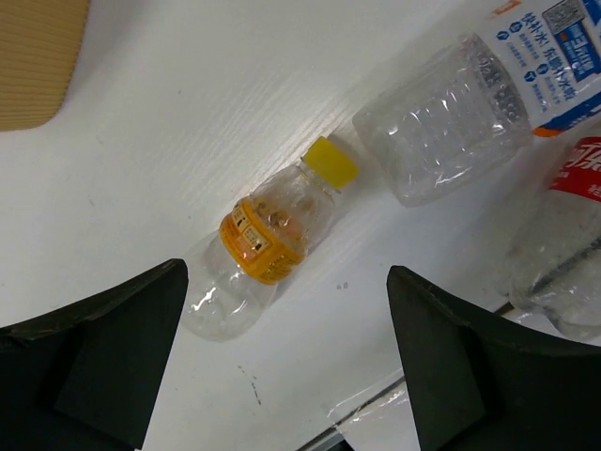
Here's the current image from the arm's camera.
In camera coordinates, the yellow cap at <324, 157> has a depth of 8.4 in.
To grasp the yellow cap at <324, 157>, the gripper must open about 0.7 in.
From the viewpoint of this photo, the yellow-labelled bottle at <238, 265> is 8.7 in away.
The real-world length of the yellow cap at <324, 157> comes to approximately 1.2 in.
